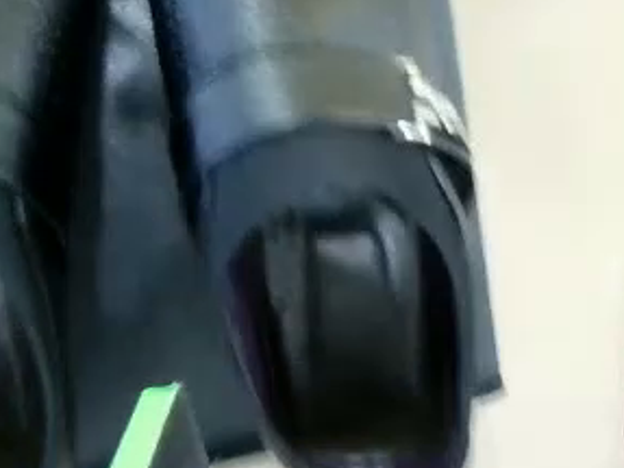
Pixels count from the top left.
3D dist the spot at pixel (427, 368) to the spot at pixel (527, 192):
0.185 meters
the spot at pixel (116, 5) vs the spot at pixel (531, 305) closest:
the spot at pixel (116, 5)
camera range to the spot at pixel (116, 199):
0.269 meters
closer to camera (the spot at pixel (527, 192) vs the spot at pixel (427, 368)):
the spot at pixel (427, 368)
the spot at pixel (620, 349) depth from viewpoint:
0.377 meters
the spot at pixel (618, 329) z distance from camera:
0.377 meters
est. distance the spot at pixel (116, 199) to the spot at pixel (618, 329):
0.254 meters
